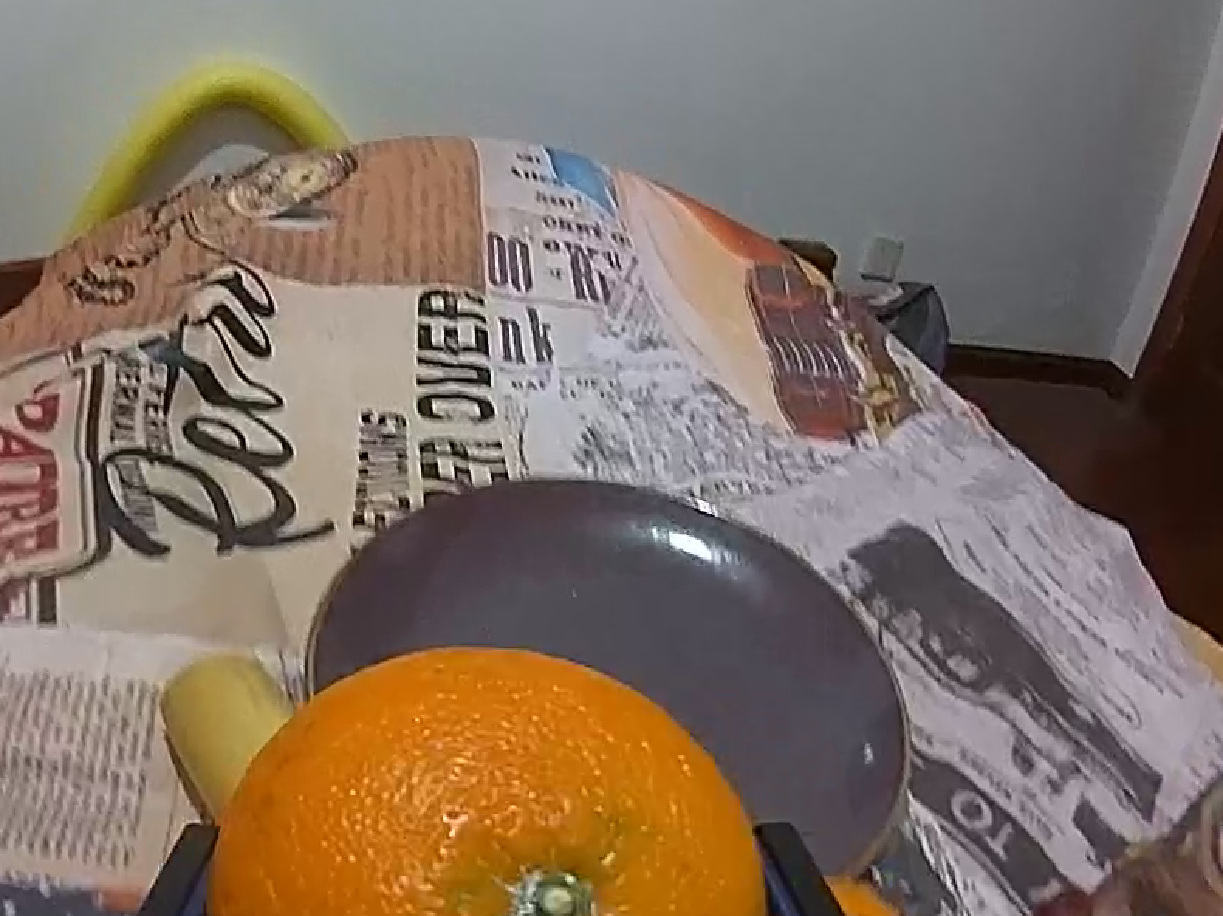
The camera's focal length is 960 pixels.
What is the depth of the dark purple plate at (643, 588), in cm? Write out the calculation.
Actual size ≈ 19.5 cm
Edge pixels: (364, 548), (905, 739)
Size in pixels = √((905 - 364)² + (739 - 548)²) = 574 px
Distance = focal length × actual size / size in pixels = 960 × 19.5 / 574 = 32.6 cm
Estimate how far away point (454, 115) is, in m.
1.40
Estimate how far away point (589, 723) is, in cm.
9.8
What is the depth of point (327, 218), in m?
0.59
